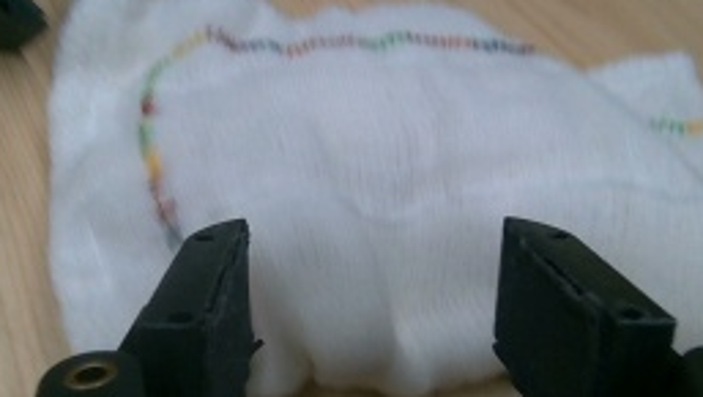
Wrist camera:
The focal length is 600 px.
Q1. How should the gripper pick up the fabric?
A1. Pinch a raised fold gently.

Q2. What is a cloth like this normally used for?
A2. It is normally used for wiping or drying things.

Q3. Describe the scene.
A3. A white cloth with multicolored stitching lies loosely on a light wood-look surface. Two black gripper fingers reach in from the bottom of the view, one on each side. The image is slightly blurry.

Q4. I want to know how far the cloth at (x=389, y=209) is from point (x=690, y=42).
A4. Roughly 15.9 cm.

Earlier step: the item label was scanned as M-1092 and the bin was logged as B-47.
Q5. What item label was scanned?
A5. The scanned item label was M-1092.

